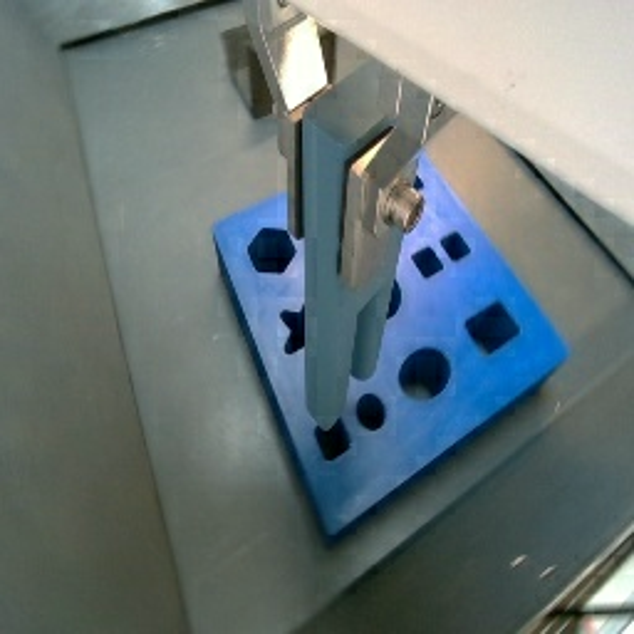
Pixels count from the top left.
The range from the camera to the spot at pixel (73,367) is 11.9 inches.
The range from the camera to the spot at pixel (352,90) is 4.9 inches.
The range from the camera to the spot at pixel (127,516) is 10.9 inches.
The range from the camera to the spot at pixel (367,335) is 8.4 inches.
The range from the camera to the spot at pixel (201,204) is 17.2 inches.
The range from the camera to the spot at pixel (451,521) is 11.2 inches.
